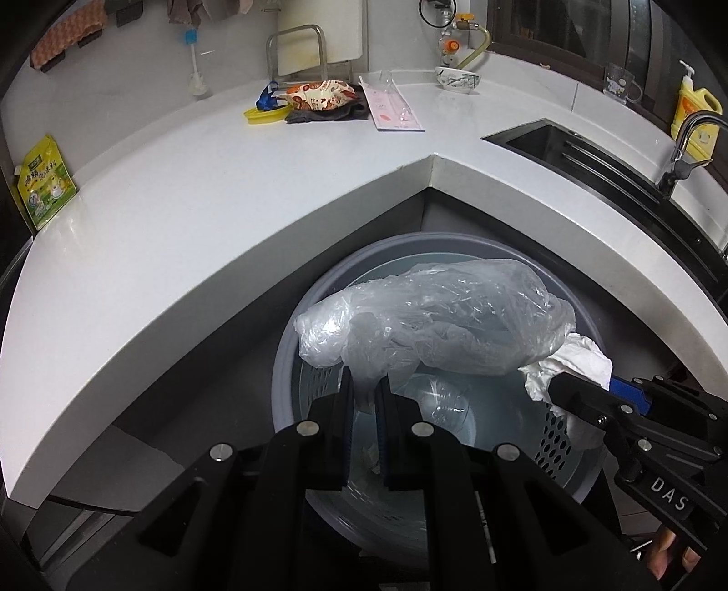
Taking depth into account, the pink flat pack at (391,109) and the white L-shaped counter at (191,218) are 26.5 centimetres apart.
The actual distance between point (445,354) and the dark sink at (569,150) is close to 63.5 centimetres.
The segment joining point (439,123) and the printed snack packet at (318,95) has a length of 15.5 centimetres.
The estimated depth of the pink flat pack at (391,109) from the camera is 28.1 centimetres.
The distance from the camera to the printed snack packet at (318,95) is 26.7 centimetres.
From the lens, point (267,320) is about 19.6 centimetres away.
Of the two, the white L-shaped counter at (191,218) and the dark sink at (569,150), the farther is the dark sink.
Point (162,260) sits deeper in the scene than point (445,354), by 2.7 centimetres.
